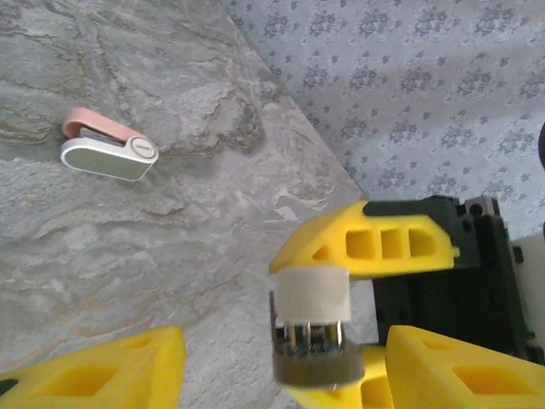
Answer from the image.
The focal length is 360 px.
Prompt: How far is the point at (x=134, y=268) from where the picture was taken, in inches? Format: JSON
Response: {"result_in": 10.1}

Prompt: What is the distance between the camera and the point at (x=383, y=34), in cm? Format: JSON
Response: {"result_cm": 57.1}

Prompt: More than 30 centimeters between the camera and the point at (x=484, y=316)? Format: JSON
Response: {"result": false}

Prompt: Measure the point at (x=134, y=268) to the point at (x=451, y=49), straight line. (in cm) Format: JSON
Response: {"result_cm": 53.9}

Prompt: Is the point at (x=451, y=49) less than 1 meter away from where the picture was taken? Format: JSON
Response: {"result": true}

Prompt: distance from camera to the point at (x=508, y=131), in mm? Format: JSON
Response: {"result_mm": 541}

